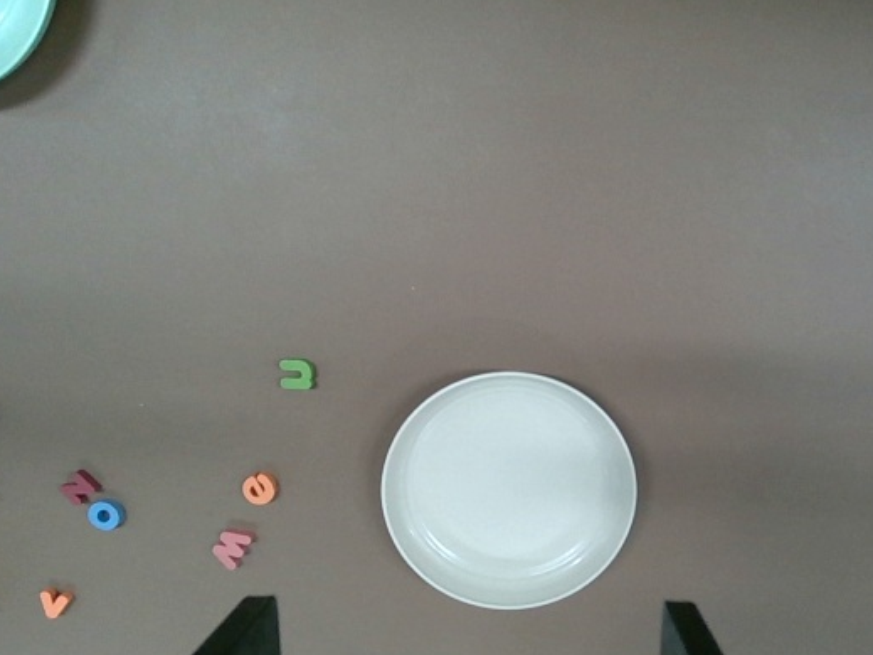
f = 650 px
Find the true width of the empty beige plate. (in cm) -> approx. 20.1 centimetres
